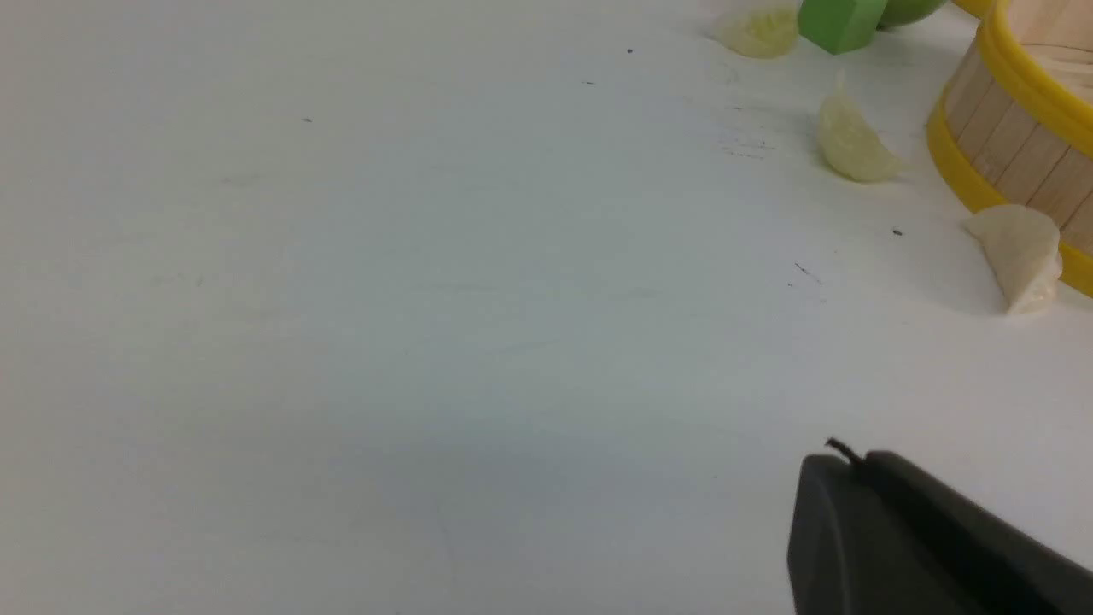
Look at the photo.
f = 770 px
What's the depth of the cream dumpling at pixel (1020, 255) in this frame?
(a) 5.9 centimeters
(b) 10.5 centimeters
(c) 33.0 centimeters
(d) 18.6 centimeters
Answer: (c)
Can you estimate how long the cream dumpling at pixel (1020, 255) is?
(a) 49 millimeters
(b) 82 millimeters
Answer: (a)
